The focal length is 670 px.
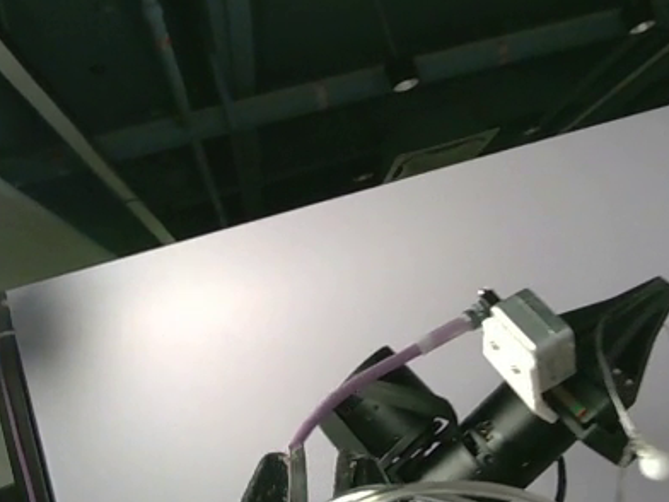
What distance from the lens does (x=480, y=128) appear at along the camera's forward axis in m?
4.832

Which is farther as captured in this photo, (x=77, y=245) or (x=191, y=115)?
(x=77, y=245)

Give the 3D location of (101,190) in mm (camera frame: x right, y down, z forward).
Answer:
(-1408, -366, 4039)

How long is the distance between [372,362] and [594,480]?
553 millimetres

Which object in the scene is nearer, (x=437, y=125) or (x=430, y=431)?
(x=430, y=431)

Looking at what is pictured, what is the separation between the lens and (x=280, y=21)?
3.234 m

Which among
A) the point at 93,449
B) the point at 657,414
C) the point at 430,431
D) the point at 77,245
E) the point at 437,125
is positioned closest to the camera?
the point at 430,431

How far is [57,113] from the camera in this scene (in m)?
2.811

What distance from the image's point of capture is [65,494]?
2.564 ft

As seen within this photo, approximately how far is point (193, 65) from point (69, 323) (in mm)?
2781

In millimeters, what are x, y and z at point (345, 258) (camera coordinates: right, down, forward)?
(15, 10, 853)

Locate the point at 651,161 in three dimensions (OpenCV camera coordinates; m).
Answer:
(0.439, -0.124, 0.916)

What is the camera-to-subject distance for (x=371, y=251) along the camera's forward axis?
85.8 centimetres

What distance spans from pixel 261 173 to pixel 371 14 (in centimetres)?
163.5

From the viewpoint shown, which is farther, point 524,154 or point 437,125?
point 437,125

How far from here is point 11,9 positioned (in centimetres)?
268.9

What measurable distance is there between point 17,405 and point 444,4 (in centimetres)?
316.0

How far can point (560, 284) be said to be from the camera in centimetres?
87.6

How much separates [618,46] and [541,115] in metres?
0.755

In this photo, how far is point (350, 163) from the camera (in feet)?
15.731

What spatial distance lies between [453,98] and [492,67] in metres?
0.444

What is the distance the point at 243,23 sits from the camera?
3096 mm

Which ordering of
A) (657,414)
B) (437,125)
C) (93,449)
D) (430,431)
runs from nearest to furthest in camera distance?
(430,431), (93,449), (657,414), (437,125)
